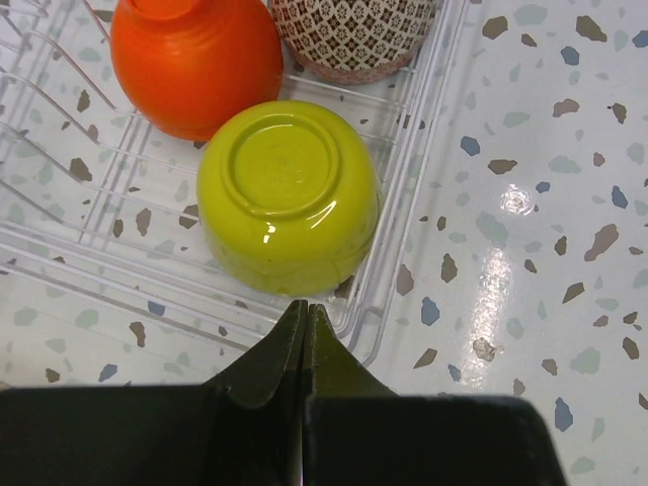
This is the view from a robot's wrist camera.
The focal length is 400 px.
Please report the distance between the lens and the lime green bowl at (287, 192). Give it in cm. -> The depth is 19.5 cm.
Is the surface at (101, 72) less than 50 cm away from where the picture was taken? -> yes
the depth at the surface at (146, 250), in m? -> It's roughly 0.290 m from the lens.
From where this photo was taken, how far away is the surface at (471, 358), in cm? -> 25.7 cm or so.
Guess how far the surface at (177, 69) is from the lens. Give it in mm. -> 230 mm from the camera.
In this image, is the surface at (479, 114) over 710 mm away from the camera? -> no
